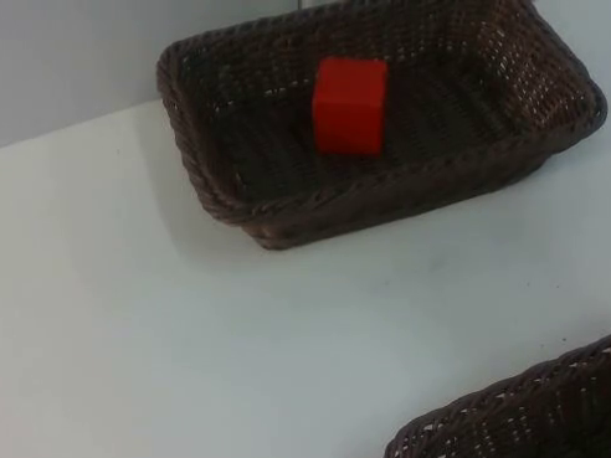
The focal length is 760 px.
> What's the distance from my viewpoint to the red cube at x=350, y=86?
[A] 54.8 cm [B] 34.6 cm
A
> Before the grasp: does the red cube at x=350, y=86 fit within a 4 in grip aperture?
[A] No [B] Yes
B
